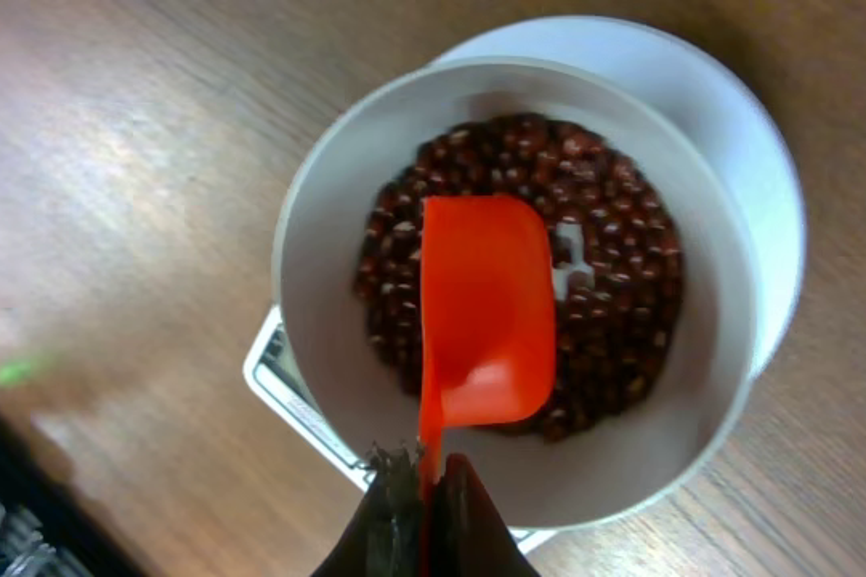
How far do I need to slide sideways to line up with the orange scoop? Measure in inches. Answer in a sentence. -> It's 0.4 in to the right.
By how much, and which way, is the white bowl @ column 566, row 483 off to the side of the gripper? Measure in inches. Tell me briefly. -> Close to 1.4 in to the right.
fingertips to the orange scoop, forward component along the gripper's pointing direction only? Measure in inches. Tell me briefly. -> Still 1.4 in.
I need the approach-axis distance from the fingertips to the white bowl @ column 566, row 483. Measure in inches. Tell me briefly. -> 1.5 in ahead.
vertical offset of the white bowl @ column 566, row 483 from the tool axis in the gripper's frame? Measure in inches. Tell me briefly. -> Approximately 1.6 in down.
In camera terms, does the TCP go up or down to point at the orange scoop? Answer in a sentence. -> Go up.
